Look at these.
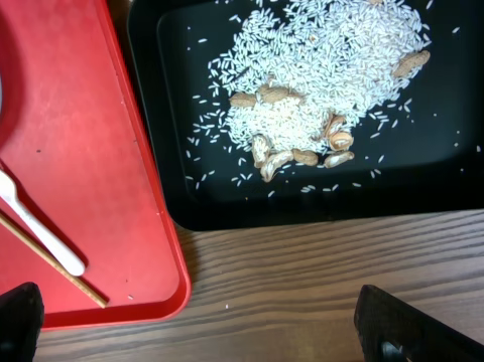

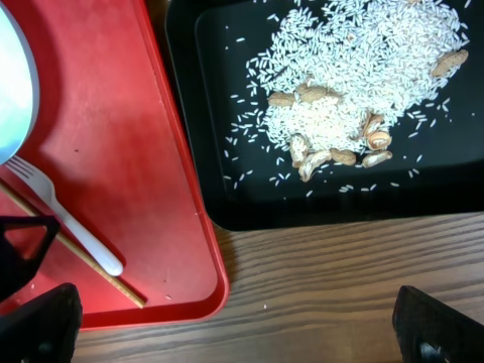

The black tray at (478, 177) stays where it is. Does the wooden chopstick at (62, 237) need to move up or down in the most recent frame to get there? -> up
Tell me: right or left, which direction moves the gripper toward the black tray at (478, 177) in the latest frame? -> right
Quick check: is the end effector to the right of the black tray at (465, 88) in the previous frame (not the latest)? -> nope
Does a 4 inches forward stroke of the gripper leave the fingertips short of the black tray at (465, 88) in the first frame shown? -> yep
